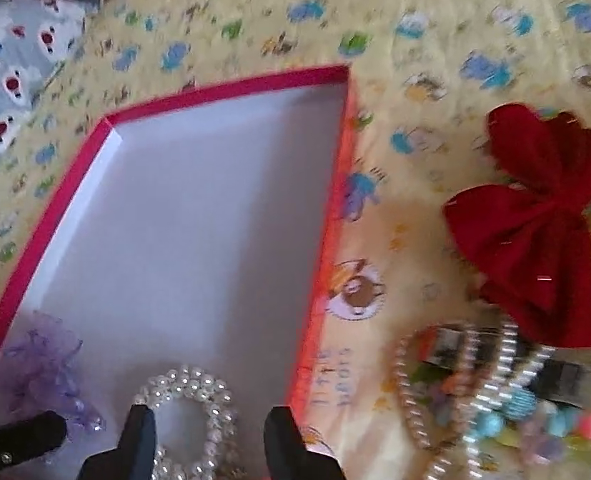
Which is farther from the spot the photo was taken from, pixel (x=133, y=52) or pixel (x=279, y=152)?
pixel (x=133, y=52)

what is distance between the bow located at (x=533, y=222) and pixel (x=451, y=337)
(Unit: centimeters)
6.1

